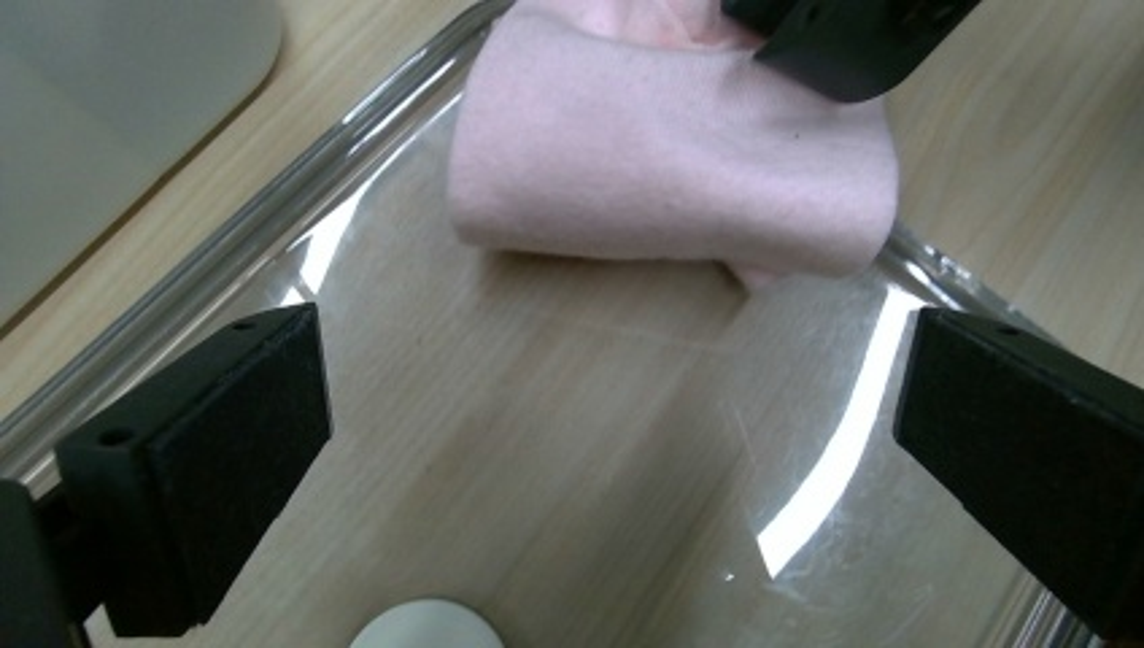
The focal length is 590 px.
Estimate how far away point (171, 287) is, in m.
0.136
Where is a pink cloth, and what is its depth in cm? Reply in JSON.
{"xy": [646, 149], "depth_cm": 10.8}
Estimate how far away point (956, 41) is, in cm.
16.9
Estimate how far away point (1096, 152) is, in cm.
16.3
